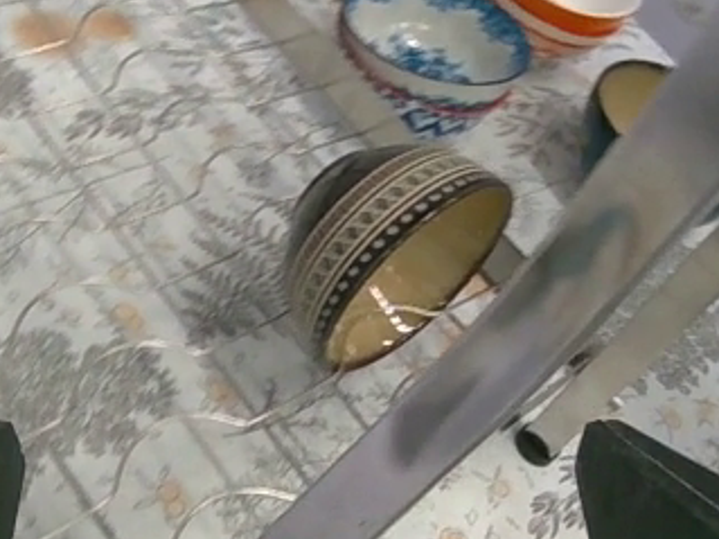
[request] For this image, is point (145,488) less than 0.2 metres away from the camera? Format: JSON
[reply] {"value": false}
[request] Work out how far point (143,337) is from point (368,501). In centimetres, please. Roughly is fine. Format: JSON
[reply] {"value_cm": 26}
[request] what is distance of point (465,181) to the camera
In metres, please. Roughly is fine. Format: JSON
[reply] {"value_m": 0.39}
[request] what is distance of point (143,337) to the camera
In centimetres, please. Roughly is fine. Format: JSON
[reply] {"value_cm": 46}
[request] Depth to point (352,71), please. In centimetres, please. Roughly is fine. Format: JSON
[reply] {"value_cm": 53}
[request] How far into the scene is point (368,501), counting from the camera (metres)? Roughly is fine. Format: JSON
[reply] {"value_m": 0.22}
